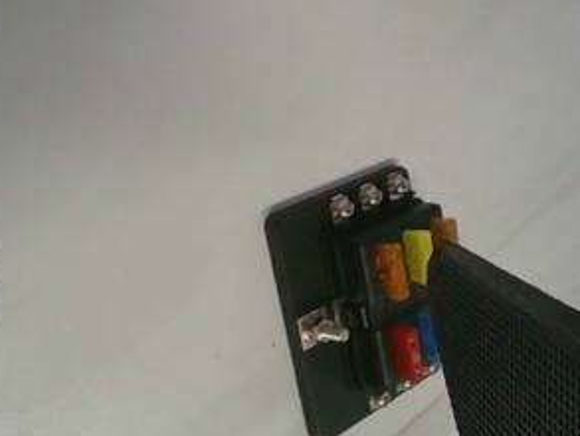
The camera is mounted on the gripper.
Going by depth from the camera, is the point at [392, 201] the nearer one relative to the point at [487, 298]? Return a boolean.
false
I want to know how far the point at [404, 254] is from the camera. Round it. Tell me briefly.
Maybe 0.28 m.
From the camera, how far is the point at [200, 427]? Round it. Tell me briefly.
Around 0.25 m.
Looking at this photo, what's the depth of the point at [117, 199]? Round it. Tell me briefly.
Depth: 0.23 m.
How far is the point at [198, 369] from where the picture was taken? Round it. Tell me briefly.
Somewhere near 0.25 m.
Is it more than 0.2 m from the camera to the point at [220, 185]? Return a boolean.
true
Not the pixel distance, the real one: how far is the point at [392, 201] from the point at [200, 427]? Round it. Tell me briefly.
Close to 0.11 m.
